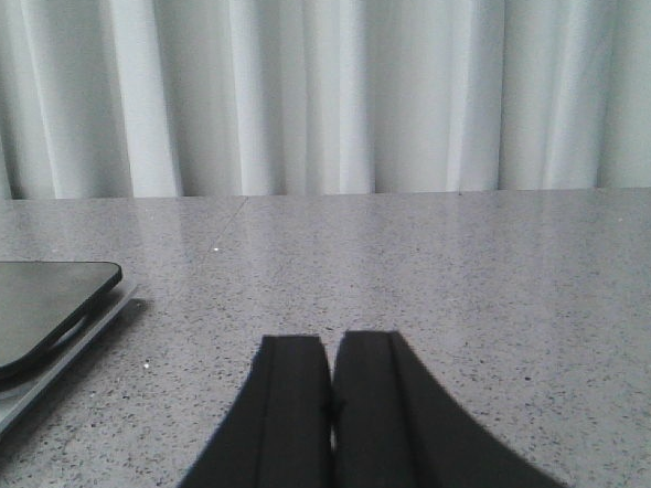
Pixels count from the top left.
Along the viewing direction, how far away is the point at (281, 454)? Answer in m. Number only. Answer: 0.073
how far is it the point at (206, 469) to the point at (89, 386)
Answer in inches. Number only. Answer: 11.2
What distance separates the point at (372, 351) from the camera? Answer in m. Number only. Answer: 0.101
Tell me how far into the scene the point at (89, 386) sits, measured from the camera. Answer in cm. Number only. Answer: 32.0
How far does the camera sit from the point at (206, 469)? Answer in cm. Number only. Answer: 6.9
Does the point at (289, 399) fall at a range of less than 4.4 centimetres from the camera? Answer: No.
